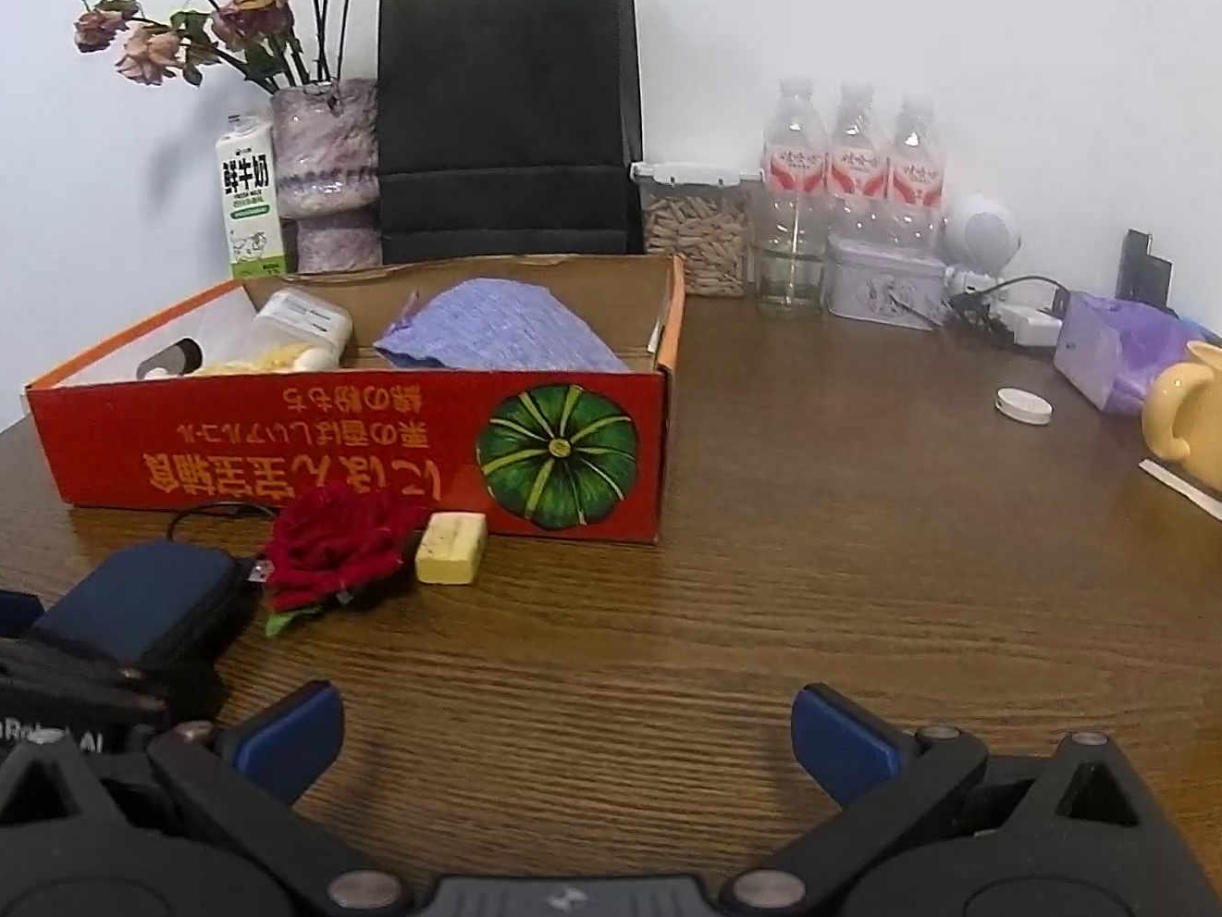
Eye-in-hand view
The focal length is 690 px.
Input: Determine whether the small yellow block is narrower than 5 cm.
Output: yes
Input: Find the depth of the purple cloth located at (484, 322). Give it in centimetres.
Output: approximately 34.4 cm
